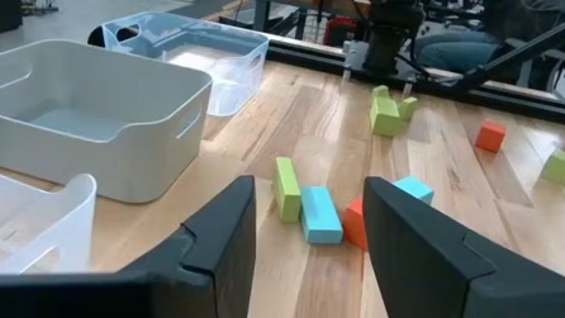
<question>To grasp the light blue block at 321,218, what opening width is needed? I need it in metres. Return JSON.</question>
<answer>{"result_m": 0.030}</answer>
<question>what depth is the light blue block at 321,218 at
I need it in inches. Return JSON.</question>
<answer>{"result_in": 13.6}</answer>
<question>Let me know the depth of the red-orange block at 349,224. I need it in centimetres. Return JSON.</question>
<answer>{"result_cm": 34.4}</answer>
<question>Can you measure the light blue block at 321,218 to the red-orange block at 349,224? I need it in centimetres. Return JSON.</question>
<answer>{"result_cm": 2.4}</answer>
